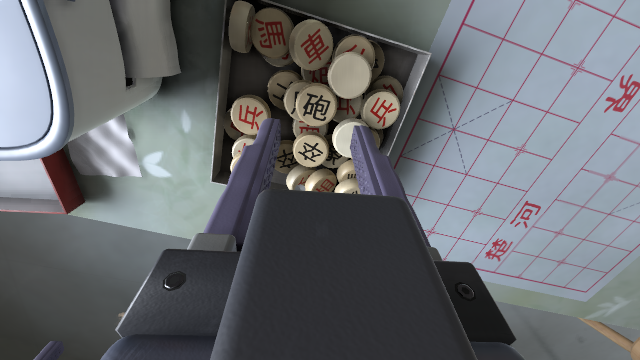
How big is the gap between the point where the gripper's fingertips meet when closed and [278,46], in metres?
0.12

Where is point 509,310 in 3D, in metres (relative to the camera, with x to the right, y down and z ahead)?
(0.869, 0.599, 1.155)

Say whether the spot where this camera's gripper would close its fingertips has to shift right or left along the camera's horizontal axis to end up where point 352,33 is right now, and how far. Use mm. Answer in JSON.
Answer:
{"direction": "right", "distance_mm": 35}

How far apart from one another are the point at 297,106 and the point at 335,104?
1.43 inches

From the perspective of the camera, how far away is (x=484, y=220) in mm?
367

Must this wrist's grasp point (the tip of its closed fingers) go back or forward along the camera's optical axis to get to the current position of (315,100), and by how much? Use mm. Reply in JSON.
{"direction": "forward", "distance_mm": 72}

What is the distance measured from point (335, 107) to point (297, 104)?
0.119ft

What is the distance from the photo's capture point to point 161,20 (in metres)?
0.21

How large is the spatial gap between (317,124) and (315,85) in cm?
3.6

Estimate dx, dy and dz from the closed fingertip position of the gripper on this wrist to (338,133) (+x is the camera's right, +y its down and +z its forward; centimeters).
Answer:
(2.1, -1.6, 8.8)

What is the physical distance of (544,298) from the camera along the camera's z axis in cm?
45.3

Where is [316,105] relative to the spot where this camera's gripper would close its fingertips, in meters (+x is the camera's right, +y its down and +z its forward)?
(-0.001, -0.041, 0.074)

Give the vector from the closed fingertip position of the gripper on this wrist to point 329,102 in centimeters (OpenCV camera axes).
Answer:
(1.1, -4.3, 7.3)

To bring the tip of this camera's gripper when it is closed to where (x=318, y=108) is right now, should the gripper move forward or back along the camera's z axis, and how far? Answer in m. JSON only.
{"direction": "forward", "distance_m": 0.076}

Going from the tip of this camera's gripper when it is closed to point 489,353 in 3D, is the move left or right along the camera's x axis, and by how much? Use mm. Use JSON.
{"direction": "right", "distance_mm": 35}

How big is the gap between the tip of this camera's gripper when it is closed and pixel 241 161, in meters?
0.07

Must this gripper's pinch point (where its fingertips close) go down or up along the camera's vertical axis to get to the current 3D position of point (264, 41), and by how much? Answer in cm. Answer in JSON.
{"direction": "up", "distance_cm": 9.4}

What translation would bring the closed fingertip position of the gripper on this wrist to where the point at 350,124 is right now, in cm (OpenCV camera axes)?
(3.3, -2.5, 8.4)

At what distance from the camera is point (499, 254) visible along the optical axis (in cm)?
39.9

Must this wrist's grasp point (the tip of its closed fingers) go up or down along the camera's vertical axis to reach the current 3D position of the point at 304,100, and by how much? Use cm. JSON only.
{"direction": "up", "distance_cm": 4.5}
